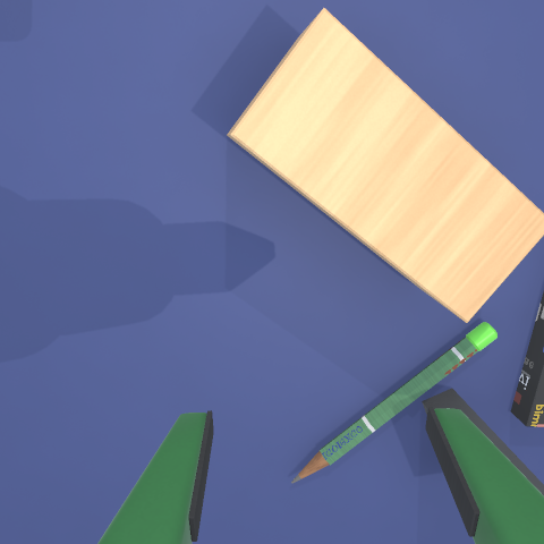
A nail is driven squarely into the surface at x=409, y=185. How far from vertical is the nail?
0°
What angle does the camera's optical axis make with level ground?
73°
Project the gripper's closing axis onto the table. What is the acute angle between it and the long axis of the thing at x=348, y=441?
38°
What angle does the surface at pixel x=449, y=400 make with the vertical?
0°
